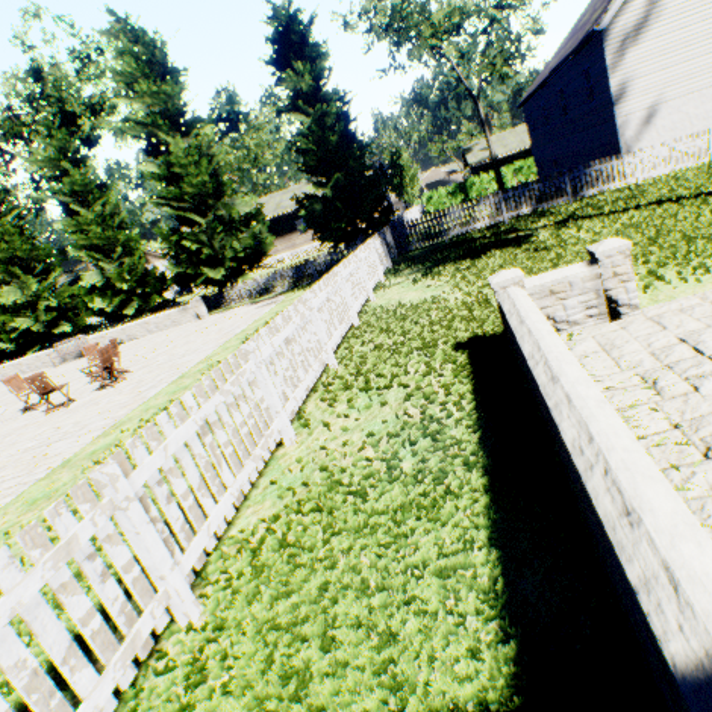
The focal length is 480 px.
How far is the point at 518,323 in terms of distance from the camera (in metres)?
4.86

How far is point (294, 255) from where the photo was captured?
166 ft

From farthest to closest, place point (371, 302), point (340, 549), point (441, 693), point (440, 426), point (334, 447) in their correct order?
point (371, 302) > point (334, 447) > point (440, 426) > point (340, 549) > point (441, 693)

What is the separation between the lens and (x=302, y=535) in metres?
4.25

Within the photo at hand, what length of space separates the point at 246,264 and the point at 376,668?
2536 cm

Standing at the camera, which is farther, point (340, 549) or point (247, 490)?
point (247, 490)

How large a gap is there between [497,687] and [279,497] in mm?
3073

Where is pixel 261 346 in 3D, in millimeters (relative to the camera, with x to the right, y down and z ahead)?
(-1176, -124, 6340)

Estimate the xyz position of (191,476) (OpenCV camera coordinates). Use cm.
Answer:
(-140, 105, 437)

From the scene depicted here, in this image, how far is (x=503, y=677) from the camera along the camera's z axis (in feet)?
7.89

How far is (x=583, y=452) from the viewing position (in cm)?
253

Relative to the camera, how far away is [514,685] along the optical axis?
236cm

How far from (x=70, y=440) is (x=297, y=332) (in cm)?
576

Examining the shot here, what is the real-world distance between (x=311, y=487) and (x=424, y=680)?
266cm

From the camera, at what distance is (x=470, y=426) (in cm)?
497

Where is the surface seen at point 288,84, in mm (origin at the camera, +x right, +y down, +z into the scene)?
(-2998, -12528, 22780)

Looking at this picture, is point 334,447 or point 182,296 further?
point 182,296

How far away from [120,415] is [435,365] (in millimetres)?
7210

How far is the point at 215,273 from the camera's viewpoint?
2471 cm

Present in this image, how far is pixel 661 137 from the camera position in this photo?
18724 millimetres

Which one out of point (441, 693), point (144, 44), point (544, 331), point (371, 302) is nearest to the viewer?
point (441, 693)

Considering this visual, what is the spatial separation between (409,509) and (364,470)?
94 cm

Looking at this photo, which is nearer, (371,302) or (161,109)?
(371,302)
